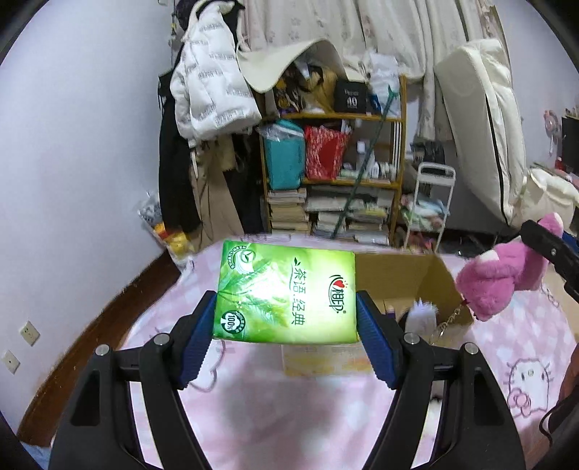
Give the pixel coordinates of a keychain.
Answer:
(449,320)

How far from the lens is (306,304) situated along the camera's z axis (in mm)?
103

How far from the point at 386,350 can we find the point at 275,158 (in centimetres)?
100.1

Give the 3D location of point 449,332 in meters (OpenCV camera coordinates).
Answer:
(0.195, 0.116, 0.195)

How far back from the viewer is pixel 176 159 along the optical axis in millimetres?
886

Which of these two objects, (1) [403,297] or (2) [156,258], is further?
(2) [156,258]

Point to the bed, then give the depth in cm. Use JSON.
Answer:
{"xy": [290, 416], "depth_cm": 21.5}

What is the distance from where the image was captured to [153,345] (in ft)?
0.215

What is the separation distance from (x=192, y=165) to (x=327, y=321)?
40.02 inches

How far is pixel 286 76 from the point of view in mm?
820

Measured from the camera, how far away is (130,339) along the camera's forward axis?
0.324 metres

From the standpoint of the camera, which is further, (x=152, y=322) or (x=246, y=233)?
(x=246, y=233)

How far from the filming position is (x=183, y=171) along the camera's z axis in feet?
3.002

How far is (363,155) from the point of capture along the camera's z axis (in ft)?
3.286

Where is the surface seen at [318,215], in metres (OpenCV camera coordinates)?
(0.167, -0.107, 1.154)

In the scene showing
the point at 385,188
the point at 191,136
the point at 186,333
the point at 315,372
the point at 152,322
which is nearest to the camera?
the point at 186,333

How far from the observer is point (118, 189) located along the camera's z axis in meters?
0.827

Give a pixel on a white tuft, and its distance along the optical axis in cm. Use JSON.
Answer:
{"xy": [422, 315], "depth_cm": 24.7}

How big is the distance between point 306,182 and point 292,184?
72mm

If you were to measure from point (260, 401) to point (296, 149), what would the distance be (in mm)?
953
